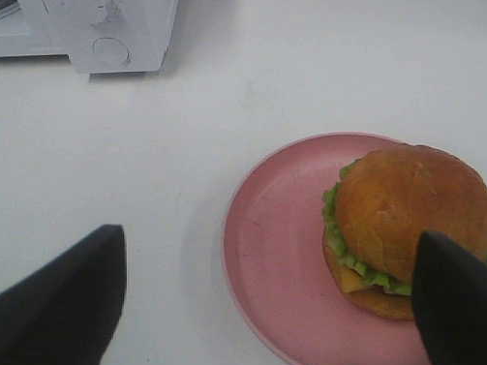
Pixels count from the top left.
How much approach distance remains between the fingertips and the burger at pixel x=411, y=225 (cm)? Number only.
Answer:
14.7
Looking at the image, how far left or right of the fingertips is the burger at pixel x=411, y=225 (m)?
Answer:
right by 0.085
